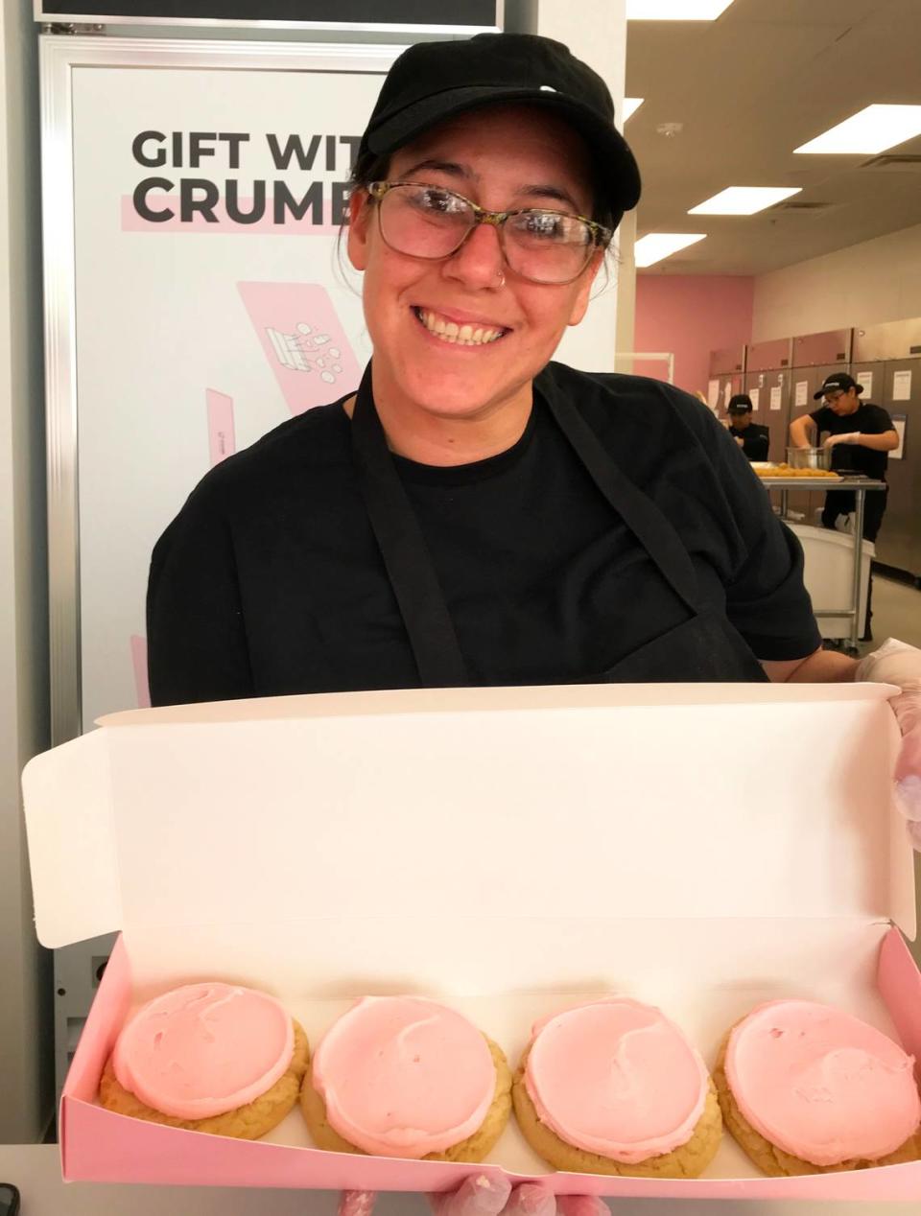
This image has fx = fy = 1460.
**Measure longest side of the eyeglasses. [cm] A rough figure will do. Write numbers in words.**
Fourteen centimetres

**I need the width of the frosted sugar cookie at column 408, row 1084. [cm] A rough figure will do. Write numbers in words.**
Ten centimetres

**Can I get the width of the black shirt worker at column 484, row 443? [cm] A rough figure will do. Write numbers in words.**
Forty-three centimetres

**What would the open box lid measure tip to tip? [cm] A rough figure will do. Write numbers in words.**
Forty-six centimetres

